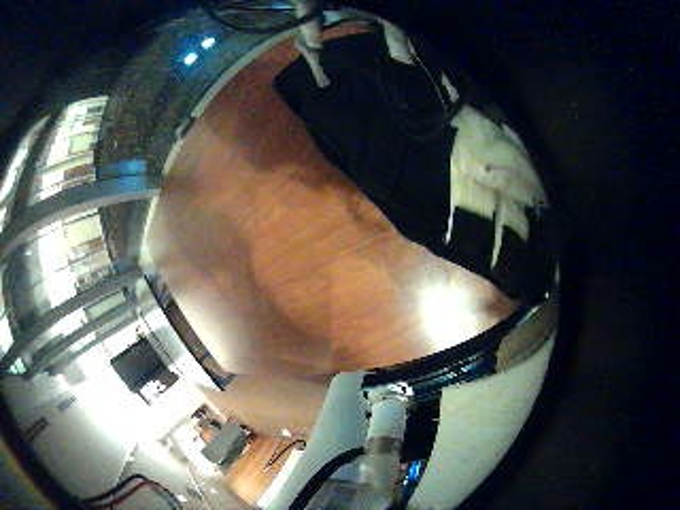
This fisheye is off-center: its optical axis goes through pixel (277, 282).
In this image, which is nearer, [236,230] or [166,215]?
[236,230]

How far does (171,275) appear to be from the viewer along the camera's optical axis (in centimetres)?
47.2

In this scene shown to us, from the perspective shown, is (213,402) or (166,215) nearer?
(166,215)

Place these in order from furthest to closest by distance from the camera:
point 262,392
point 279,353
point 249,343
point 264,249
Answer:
point 262,392 > point 249,343 > point 279,353 > point 264,249

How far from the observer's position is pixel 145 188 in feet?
2.114

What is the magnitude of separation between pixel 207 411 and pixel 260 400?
606.7 cm

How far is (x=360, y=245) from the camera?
0.615 ft

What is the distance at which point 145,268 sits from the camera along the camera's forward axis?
4.509 feet

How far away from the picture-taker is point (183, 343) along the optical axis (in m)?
0.741

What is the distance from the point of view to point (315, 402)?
5.518 feet

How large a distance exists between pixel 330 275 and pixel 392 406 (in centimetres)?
37.5

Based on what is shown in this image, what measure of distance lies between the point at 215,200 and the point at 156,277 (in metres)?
1.590

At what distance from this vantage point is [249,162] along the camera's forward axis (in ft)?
0.685

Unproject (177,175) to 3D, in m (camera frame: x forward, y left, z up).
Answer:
(0.291, 0.235, 0.255)

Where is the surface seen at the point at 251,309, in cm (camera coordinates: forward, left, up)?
(33.3, 5.3, -5.6)

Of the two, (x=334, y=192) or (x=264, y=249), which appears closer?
(x=334, y=192)

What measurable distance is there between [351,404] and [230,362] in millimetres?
889

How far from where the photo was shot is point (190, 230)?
336mm

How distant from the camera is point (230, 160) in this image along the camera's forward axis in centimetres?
22.0

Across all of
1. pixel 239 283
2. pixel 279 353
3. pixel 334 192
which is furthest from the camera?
pixel 279 353

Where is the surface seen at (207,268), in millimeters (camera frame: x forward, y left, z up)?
(356, 164, 33)

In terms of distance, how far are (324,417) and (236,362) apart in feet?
2.863

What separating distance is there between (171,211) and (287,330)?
0.415 m
